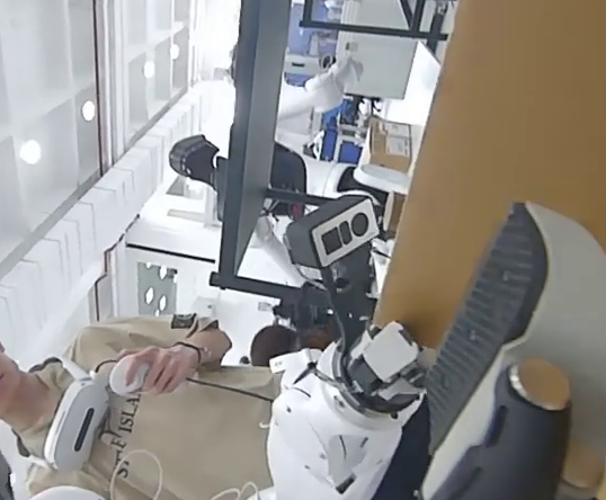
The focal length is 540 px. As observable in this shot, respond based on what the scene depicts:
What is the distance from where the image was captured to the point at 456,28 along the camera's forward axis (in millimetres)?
232

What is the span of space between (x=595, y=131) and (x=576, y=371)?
6.77 inches

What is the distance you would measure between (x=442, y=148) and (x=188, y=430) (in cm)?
70.1

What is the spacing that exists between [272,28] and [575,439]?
70.3cm

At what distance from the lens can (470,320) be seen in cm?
10.0

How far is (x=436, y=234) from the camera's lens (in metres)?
0.285

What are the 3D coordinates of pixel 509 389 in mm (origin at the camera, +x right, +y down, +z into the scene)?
(28, 19, 82)

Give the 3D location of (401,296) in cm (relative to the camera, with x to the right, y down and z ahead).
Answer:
(5.3, 2.7, 31.6)

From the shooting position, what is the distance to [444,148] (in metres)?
0.260

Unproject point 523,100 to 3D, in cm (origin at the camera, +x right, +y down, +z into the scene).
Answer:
(9.2, -6.1, 23.1)

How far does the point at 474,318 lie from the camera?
0.099 m

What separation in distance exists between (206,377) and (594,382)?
0.867m

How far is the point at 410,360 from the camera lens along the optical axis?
326mm

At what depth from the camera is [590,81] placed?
0.701ft

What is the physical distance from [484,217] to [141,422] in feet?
2.402

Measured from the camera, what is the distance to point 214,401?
87.0 centimetres

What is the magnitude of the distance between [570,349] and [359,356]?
11.23 inches

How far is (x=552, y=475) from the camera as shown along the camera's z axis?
0.076 m
